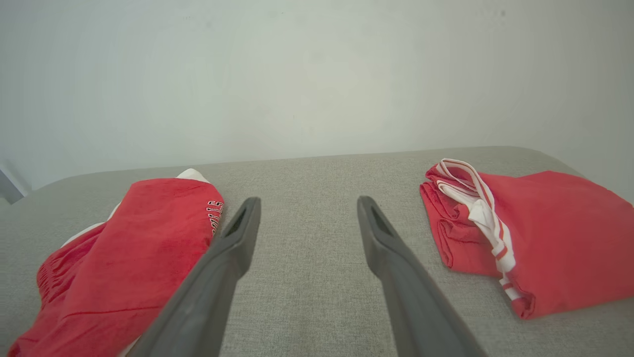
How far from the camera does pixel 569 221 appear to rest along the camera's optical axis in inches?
8.09

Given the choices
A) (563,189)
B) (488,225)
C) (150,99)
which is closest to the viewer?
(488,225)

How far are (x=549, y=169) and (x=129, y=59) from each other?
0.816m

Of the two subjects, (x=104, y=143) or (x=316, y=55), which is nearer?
(x=316, y=55)

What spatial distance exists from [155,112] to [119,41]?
0.527ft

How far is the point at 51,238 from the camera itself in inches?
12.00

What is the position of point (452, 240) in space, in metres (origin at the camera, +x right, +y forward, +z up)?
(0.127, 0.223, -0.059)

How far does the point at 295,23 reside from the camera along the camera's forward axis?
455 mm

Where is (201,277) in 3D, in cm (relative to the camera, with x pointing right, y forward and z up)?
(-3.2, 6.7, -2.8)

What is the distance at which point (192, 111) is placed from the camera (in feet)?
1.869

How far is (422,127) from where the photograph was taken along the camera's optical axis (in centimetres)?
52.9

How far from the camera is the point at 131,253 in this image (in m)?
0.207

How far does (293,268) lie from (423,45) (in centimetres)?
45.8

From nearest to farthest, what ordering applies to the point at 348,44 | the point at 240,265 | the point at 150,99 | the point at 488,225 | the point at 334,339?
the point at 240,265, the point at 334,339, the point at 488,225, the point at 348,44, the point at 150,99

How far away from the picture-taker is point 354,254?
23.1cm

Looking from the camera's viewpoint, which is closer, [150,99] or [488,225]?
[488,225]

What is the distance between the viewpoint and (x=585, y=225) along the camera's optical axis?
0.201 m

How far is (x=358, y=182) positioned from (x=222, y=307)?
0.282 metres

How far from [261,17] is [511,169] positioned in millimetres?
497

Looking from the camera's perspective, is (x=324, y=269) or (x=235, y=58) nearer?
(x=324, y=269)

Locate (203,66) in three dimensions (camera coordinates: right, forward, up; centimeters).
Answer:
(-23.9, 51.4, 23.6)

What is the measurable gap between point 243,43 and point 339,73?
200 mm

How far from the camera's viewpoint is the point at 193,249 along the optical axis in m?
0.234
